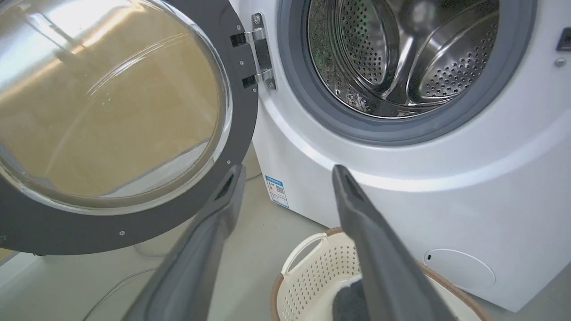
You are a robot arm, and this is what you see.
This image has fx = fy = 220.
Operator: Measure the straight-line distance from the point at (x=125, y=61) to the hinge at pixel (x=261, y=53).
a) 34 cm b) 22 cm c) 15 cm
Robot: b) 22 cm
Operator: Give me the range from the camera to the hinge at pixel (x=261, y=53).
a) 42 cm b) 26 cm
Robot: a) 42 cm
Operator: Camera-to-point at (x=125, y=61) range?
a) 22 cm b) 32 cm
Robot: b) 32 cm
